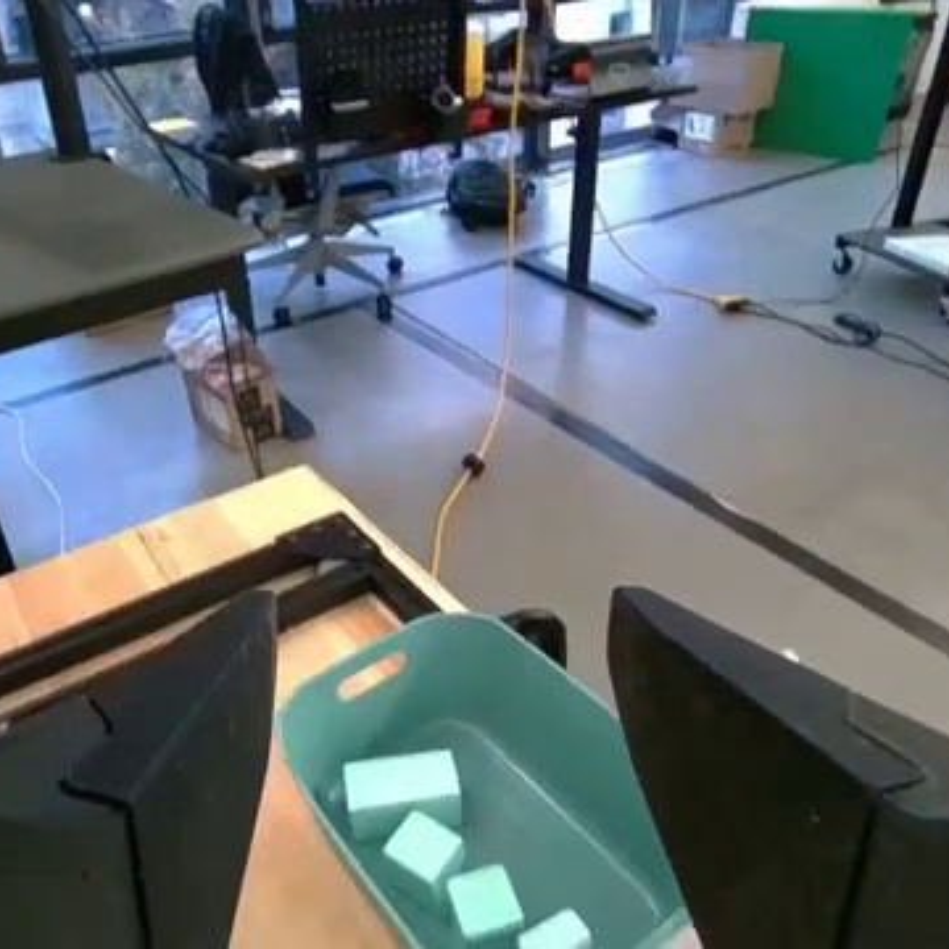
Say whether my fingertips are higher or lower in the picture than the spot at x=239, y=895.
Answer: higher
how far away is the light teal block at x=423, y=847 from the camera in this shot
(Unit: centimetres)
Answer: 42.3
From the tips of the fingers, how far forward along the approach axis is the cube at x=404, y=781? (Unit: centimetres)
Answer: 27.5
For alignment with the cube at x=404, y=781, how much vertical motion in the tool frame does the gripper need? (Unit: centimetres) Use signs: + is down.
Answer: 25.9
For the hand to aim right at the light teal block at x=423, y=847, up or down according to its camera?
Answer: down
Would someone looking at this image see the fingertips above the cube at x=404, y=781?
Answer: yes
